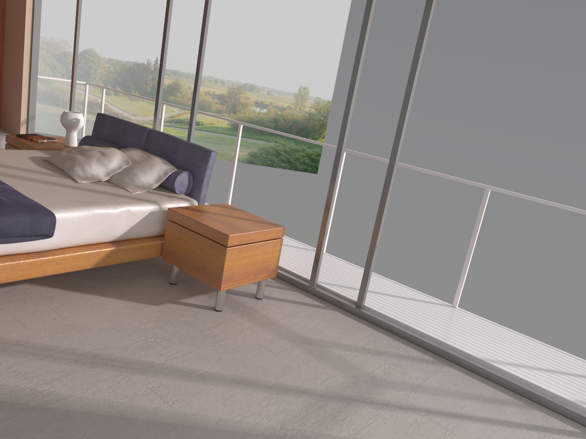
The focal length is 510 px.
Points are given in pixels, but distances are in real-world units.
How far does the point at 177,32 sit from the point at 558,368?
22134 mm

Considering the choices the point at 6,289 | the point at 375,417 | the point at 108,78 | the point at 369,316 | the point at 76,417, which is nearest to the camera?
the point at 76,417

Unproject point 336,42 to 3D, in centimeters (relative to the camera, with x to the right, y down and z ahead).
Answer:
(204, -827, 2369)

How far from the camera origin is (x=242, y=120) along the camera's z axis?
23.9 metres

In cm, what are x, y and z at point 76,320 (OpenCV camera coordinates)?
(-126, 59, 296)

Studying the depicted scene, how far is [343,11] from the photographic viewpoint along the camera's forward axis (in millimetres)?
23356

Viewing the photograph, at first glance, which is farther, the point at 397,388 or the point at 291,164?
the point at 291,164

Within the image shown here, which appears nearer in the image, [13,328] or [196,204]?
[13,328]

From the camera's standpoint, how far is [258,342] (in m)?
3.11

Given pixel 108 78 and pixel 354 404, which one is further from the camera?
pixel 108 78

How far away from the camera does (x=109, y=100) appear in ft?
73.9

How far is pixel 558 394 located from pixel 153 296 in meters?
2.61

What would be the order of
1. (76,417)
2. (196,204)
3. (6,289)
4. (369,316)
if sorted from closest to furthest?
(76,417)
(6,289)
(369,316)
(196,204)

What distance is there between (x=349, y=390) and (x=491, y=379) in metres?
1.00

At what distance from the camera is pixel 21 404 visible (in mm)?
2205

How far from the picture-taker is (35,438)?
2.03 m

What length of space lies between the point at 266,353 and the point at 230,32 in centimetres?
2188

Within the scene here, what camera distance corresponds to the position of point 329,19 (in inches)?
919

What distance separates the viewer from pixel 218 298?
3388 mm

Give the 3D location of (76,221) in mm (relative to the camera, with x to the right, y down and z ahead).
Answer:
(-1346, 12, 3161)

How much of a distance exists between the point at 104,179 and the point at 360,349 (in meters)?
2.30

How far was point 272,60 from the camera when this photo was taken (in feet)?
76.7

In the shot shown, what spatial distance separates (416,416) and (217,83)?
22.2 meters
